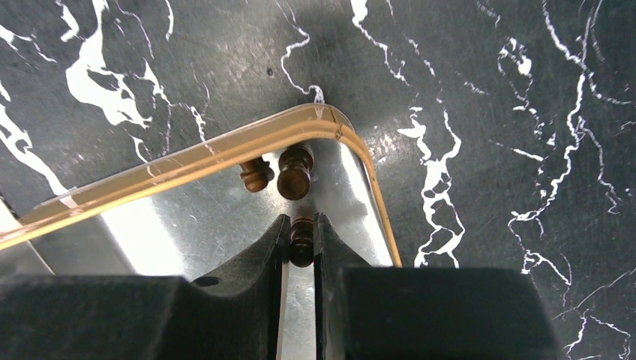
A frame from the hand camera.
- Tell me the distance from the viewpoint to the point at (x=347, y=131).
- 4.2 inches
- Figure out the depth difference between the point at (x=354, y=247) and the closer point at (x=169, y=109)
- 1.1 inches
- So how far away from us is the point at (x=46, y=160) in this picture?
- 6.3 inches
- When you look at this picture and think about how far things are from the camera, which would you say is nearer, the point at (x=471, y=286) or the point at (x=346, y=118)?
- the point at (x=471, y=286)
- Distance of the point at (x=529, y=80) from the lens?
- 6.0 inches
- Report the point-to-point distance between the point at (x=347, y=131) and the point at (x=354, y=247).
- 3.6 inches
